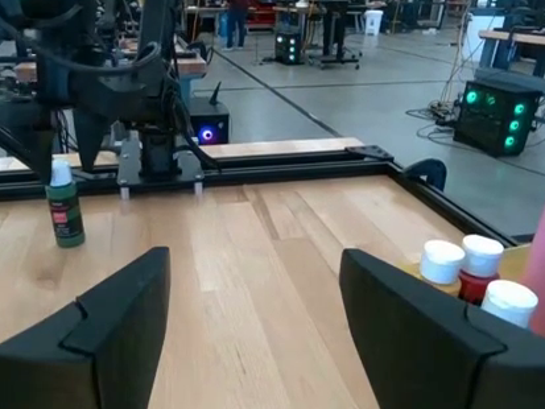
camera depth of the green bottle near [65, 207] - 0.46 m
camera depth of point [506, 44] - 3.62 m
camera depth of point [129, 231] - 0.52 m
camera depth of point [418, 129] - 3.85 m
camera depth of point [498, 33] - 3.49 m
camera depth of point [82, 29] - 0.39 m
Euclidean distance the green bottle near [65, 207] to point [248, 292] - 0.22 m
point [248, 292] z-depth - 0.43 m
